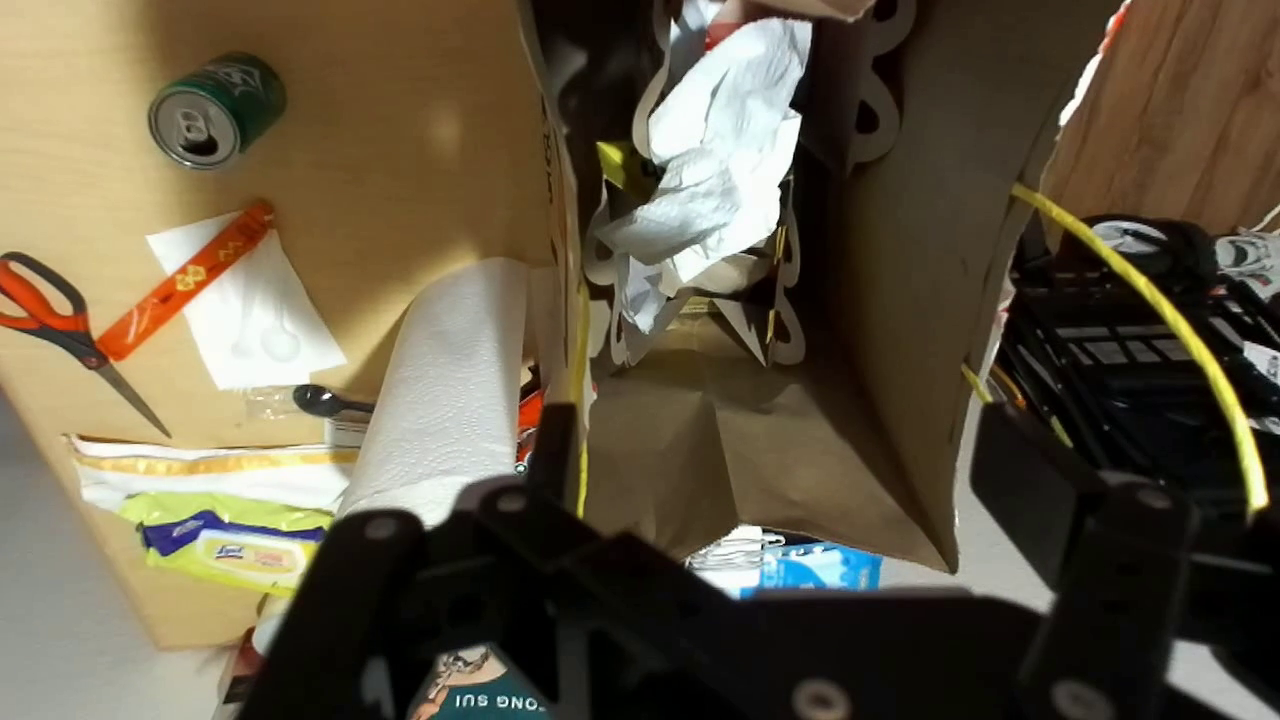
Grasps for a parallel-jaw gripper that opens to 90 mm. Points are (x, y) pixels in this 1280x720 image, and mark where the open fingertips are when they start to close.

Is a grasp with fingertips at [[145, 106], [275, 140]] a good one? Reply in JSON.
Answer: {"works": true}

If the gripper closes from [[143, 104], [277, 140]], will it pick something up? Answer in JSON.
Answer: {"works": true}

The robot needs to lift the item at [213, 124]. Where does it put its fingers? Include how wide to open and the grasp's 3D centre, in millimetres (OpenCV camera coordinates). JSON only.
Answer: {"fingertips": [[166, 65], [255, 164]], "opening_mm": 76, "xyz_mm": [-291, -165, 495]}

